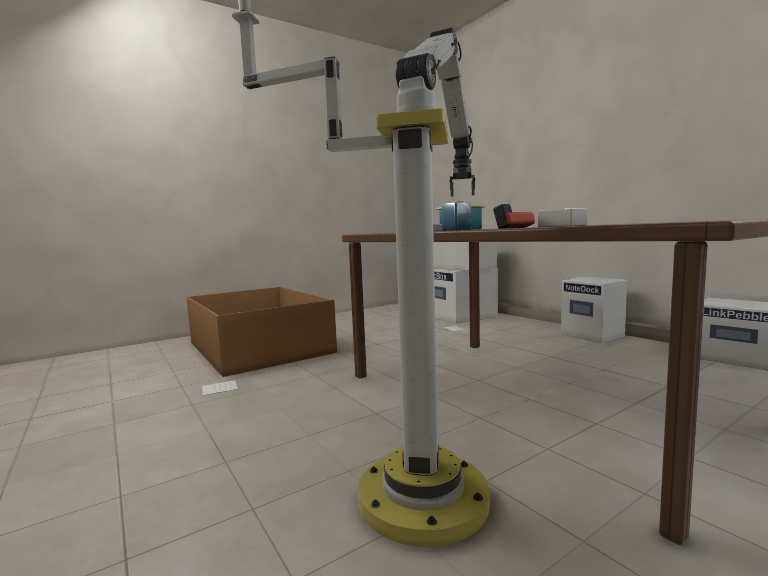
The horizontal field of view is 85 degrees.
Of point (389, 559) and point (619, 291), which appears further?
point (619, 291)

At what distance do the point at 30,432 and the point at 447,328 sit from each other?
2.43 meters

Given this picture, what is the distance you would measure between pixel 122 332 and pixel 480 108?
3413mm

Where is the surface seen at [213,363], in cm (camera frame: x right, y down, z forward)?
(-99.0, 43.8, 242.4)

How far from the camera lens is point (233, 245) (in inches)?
133.15

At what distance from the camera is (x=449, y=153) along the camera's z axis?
4.08 metres

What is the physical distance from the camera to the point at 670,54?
248.0 centimetres

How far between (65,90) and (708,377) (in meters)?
4.05

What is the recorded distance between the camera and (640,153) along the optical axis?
2672 mm

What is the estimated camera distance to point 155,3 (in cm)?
293.9

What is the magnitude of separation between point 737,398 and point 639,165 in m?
1.57

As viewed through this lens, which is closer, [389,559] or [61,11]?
[389,559]

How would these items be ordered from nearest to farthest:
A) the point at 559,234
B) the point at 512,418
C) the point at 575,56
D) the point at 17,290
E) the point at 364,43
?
the point at 559,234, the point at 512,418, the point at 17,290, the point at 575,56, the point at 364,43

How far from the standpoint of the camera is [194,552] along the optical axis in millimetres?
1002

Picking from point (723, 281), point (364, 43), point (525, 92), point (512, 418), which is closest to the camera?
point (512, 418)

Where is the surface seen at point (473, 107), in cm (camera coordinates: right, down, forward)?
(80.8, -163.0, 377.2)

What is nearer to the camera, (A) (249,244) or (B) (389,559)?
(B) (389,559)

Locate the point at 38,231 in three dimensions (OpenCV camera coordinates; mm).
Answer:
(-2228, -364, 2693)

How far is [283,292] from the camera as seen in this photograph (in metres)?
3.29

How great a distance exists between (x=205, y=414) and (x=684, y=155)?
295.2cm

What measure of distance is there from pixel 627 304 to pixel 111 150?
145.02 inches

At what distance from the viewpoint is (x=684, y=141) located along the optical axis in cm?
246.8

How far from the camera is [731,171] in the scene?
2.30m
